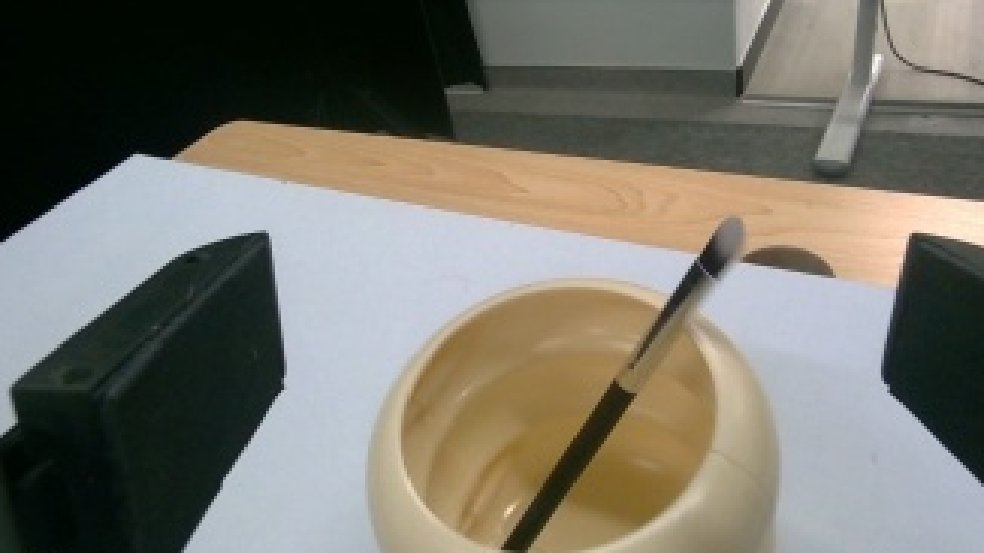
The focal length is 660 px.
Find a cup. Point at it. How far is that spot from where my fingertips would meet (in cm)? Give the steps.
Where the fingertips would meet: at (569, 267), depth ≈ 11.2 cm
Cup: at (659, 524), depth ≈ 13.7 cm
Forward = object depth - fingertip depth = 13.7 - 11.2 = 2.5 cm
Right of the fingertips ≈ 2.1 cm
Down from the fingertips ≈ 5.6 cm
Straight-line distance = sqrt(forward^2 + right^2 + down^2) = sqrt(2.5^2 + 2.1^2 + 5.6^2) = 6.5 cm
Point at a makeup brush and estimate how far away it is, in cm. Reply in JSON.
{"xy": [719, 252], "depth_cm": 15.9}
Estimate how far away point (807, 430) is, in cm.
24.4
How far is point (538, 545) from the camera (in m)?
0.221
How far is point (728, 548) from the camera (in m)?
0.138
